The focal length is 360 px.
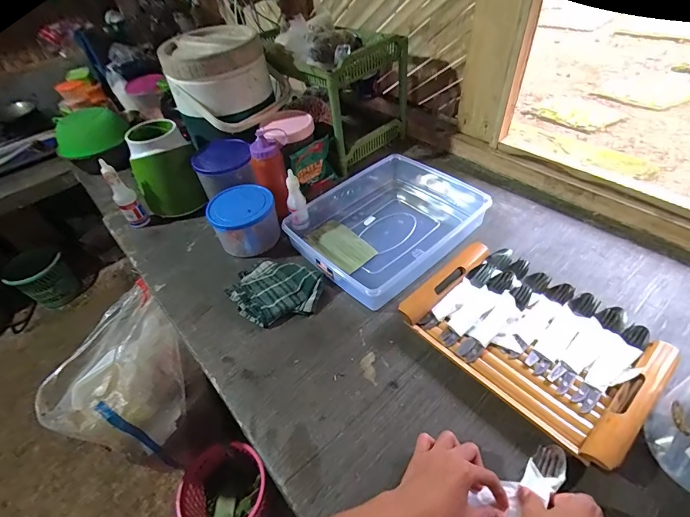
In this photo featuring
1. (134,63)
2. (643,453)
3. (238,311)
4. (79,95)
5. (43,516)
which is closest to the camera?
(643,453)

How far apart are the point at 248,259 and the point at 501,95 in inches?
26.53

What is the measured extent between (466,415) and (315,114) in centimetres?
84.9

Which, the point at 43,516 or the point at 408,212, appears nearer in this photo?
the point at 408,212

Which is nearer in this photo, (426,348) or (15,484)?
(426,348)

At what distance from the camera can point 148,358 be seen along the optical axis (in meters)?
1.039

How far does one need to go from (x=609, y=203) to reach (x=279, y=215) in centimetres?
70.7

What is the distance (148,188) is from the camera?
84.6 centimetres

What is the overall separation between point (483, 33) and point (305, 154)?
0.465 meters

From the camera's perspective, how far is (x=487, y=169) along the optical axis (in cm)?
92.0

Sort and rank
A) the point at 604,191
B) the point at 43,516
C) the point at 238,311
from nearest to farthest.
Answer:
the point at 238,311 < the point at 604,191 < the point at 43,516

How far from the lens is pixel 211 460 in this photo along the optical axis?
1.196 metres

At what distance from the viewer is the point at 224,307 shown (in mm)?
694

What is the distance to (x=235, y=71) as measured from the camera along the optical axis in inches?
31.37

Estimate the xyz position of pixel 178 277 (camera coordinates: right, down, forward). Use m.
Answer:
(-0.362, 0.040, 0.790)

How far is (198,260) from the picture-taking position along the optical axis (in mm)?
810

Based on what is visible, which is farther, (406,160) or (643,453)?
(406,160)

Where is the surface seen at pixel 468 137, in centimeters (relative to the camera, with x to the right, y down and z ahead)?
(32.7, -31.9, 95.7)

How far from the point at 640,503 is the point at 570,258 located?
0.412 meters

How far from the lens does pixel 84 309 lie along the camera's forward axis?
2081 millimetres

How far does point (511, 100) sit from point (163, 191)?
0.845 m

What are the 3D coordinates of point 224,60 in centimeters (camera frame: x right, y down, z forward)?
(-25.7, -42.3, 77.4)

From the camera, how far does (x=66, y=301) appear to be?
202.9cm
